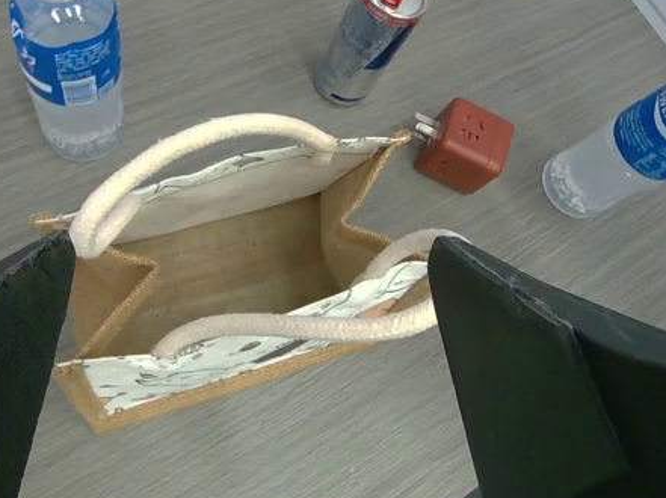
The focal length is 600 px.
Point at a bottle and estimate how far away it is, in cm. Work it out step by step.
Location: (65, 35)
Opposite edges: (17, 50), (119, 39)
Size in pixels = √((119 - 17)² + (50 - 39)²) = 103 px
Real size ≈ 5.8 cm
Depth = focal length · real size / size in pixels = 600 · 5.8 / 103 = 33.8 cm
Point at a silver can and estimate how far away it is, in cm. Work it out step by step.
Location: (391, 2)
Opposite edges: (341, 19), (397, 48)
Size in pixels = √((397 - 341)² + (48 - 19)²) = 63 px
Real size ≈ 4.9 cm
Depth = focal length · real size / size in pixels = 600 · 4.9 / 63 = 46.7 cm
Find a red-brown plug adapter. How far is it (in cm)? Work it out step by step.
Location: (468, 141)
Opposite edges: (418, 123), (503, 166)
Size in pixels = √((503 - 418)² + (166 - 123)²) = 95 px
Real size ≈ 7.8 cm
Depth = focal length · real size / size in pixels = 600 · 7.8 / 95 = 49.3 cm
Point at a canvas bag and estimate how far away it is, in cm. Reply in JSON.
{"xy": [197, 263], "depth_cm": 45.4}
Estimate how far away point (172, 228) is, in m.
0.446
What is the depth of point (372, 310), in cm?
35.6
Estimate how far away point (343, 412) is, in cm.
43.9
